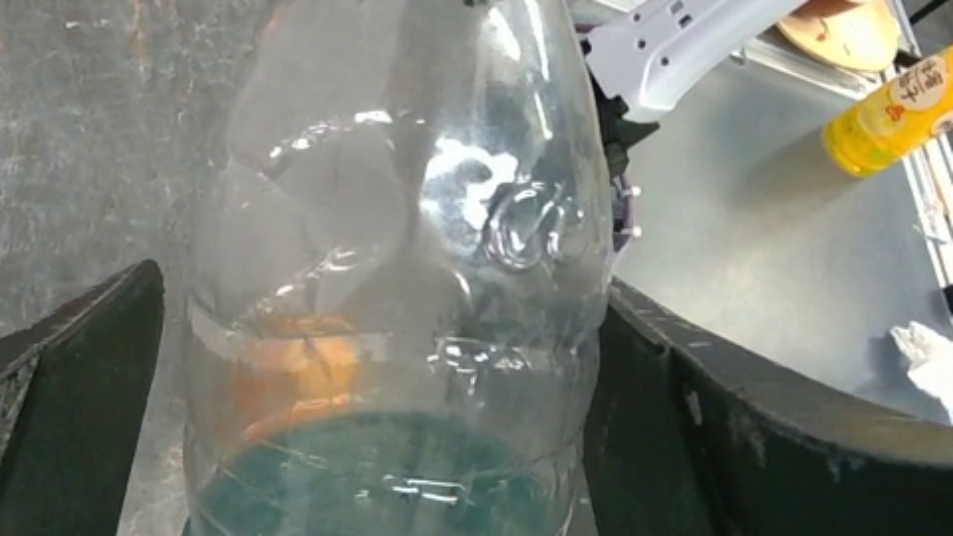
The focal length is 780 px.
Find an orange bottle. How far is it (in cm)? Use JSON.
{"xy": [934, 96], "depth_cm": 69.6}
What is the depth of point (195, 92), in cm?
58.2
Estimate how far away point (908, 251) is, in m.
0.76
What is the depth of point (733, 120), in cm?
77.3
